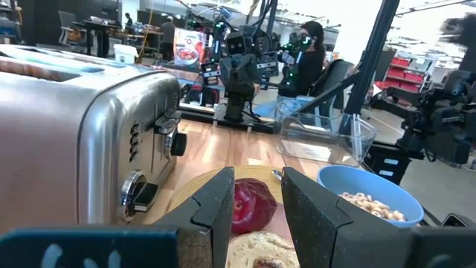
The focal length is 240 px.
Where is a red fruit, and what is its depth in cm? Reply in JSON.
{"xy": [255, 201], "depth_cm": 29.7}
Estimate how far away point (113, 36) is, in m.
4.89
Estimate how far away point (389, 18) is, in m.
0.64
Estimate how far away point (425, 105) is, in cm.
73.3
